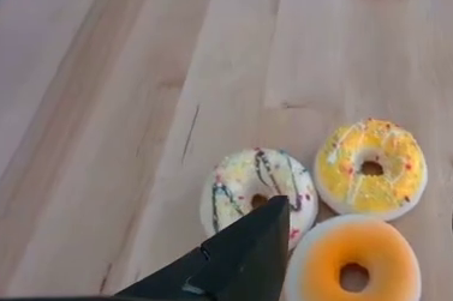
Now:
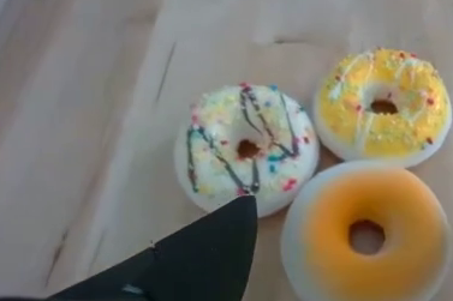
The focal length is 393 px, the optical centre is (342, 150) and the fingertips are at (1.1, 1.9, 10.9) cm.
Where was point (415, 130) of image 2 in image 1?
[394, 190]
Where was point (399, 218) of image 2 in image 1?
[380, 262]
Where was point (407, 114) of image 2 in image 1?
[390, 177]
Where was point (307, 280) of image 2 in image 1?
out of view
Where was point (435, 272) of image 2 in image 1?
out of view
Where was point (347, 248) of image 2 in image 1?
[338, 286]
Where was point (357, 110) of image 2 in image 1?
[349, 173]
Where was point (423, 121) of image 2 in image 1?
[402, 183]
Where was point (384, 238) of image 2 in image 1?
[368, 278]
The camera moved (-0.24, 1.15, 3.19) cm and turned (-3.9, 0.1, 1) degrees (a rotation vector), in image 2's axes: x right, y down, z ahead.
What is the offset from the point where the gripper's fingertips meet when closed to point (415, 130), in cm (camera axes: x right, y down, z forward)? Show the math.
Same point in image 1: (394, 190)
Lens distortion: small
Corrected for the turn = (394, 190) rotated by (3.9, -0.1, -1) degrees = (394, 162)
Parallax in y = 162 - 130 = 32 px
Pixels from centre = 162 - 150 = 12 px
Depth = (focal length * move down - pixels from centre * move ahead) / parallax = (393 * 1.15 - 12 * 3.19) / 32 = (451.95 - 38.28) / 32 = 413.67 / 32 = 12.9 cm
Right of the camera = (x - centre x) * depth / focal length = (415 - 342) * 12.9 / 393 = 2.4 cm
Down from the camera = (y - centre y) * depth / focal length = (130 - 150) * 12.9 / 393 = -0.7 cm
From the fingertips = (right, down, depth) - fingertips = (2.4, -0.7, 12.9) - (1.1, 1.9, 10.9) = (1.3, -2.6, 2.0) cm
Between the fingers? no
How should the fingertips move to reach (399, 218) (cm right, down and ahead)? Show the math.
Same point in image 1: (380, 262)
Lens distortion: small
Corrected for the turn = (380, 262) rotated by (3.9, -0.1, -1) degrees = (380, 233)
Parallax in x = 380 - 399 = -19 px
Pixels from centre = 380 - 342 = 38 px
Depth = (focal length * move right - pixels from centre * move ahead) / parallax = (393 * (-0.24) - 38 * 3.19) / (-19) = (-94.32 - 121.22) / (-19) = -215.54 / (-19) = 11.3 cm
Right of the camera = (x - centre x) * depth / focal length = (399 - 342) * 11.3 / 393 = 1.6 cm
Down from the camera = (y - centre y) * depth / focal length = (218 - 150) * 11.3 / 393 = 2.0 cm
From the fingertips = (right, down, depth) - fingertips = (1.6, 2.0, 11.3) - (1.1, 1.9, 10.9) = (0.5, 0.1, 0.4) cm
Between the fingers? yes
